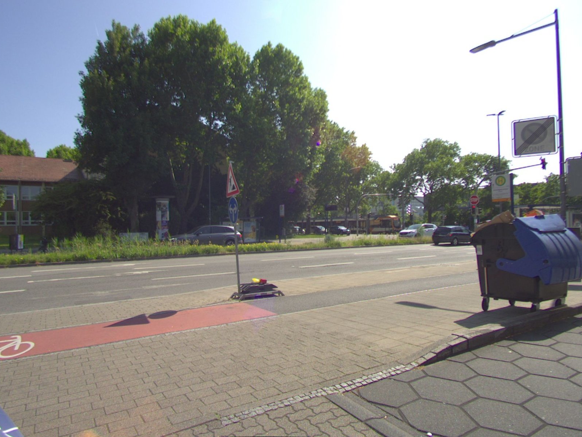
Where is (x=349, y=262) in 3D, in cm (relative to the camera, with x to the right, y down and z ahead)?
(255, 186, 1610)

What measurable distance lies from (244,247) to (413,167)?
63825 millimetres

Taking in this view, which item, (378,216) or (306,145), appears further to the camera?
(378,216)

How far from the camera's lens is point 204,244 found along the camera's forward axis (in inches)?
797

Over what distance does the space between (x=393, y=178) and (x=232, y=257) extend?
63.9m

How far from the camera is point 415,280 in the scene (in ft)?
31.2

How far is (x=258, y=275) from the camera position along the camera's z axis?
12.0m

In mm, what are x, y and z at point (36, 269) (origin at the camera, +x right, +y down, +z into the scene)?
(-9845, 1912, 13486)

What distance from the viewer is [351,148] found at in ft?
198

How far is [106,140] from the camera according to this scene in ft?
93.5

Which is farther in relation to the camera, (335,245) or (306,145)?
(306,145)

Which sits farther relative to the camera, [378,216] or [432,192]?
[432,192]

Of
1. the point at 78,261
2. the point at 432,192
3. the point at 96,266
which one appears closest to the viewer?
the point at 96,266

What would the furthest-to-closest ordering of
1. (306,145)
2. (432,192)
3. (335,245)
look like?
1. (432,192)
2. (306,145)
3. (335,245)

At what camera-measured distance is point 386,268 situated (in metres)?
12.9

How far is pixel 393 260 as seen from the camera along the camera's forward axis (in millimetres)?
16520

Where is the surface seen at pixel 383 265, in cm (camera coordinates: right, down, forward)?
(373, 184, 1497)

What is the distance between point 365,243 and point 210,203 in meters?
23.3

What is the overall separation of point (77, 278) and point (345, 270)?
8.81 metres

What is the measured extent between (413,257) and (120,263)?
1367 cm

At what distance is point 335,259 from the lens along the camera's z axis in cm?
1746

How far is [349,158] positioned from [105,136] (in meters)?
42.7

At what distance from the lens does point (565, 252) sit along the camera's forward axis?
5.54 metres
